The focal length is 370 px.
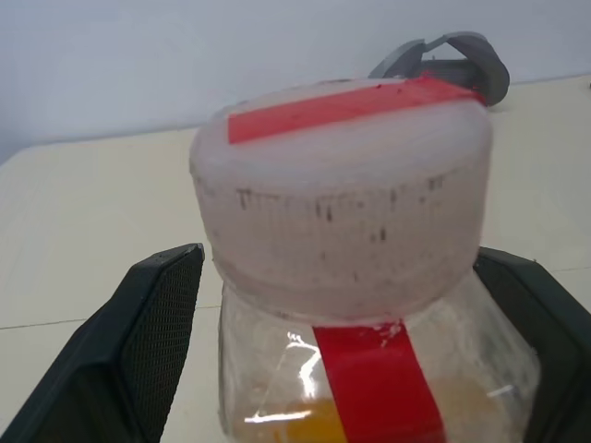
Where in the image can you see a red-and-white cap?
(342,203)

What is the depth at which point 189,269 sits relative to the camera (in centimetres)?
9.0

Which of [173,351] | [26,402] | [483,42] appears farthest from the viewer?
[483,42]

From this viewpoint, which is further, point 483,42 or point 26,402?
point 483,42

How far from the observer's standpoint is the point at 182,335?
0.269 feet

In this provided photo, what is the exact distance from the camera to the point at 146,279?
0.236 feet

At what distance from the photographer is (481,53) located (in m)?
0.42

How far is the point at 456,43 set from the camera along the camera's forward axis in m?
0.42

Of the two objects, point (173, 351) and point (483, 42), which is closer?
point (173, 351)

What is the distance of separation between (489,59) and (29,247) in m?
0.54

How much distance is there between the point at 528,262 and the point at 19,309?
33.2 cm

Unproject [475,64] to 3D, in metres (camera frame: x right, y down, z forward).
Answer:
(0.214, -0.189, 0.434)

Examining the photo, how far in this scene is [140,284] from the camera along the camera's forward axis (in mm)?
70

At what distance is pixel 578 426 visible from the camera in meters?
0.06

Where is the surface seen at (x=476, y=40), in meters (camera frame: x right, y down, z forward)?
(0.209, -0.211, 0.422)

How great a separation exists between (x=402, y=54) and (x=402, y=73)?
0.074 ft

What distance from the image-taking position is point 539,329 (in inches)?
2.53
